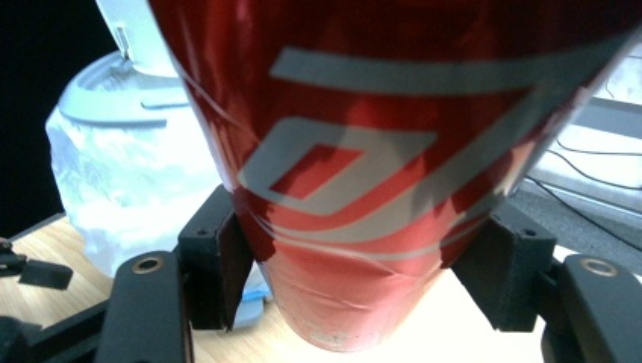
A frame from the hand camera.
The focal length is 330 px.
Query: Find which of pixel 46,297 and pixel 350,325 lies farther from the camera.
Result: pixel 46,297
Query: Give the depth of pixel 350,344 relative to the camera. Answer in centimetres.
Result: 10.3 cm
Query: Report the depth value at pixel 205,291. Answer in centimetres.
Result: 7.5 cm
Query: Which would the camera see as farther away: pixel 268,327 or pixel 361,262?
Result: pixel 268,327
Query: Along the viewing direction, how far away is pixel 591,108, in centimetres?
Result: 144.9 cm
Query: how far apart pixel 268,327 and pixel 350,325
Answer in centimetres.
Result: 29.6 cm
